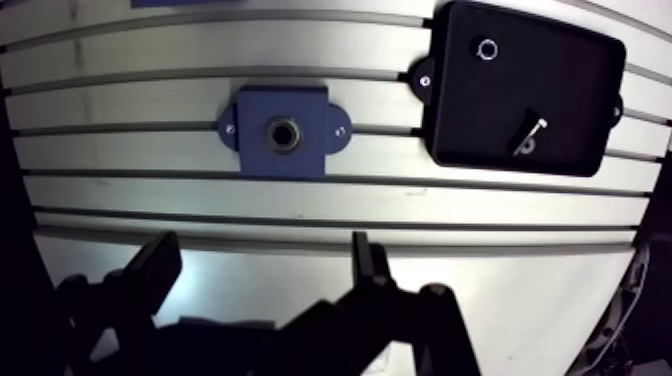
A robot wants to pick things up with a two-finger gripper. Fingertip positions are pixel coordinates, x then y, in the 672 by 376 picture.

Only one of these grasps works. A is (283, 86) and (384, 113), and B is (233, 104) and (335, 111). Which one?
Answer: B

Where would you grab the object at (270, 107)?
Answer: [[234, 126], [336, 128]]

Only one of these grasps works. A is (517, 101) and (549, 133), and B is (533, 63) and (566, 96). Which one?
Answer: A

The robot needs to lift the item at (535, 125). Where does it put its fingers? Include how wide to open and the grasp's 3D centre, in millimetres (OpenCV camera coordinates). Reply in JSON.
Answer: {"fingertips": [[514, 124], [533, 140]], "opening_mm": 30, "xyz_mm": [185, -64, 333]}

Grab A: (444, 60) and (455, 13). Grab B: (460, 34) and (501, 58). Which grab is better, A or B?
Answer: B

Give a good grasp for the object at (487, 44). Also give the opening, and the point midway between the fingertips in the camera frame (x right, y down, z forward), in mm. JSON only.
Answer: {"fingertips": [[473, 69], [486, 23]], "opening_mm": 44, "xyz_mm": [129, -132, 297]}

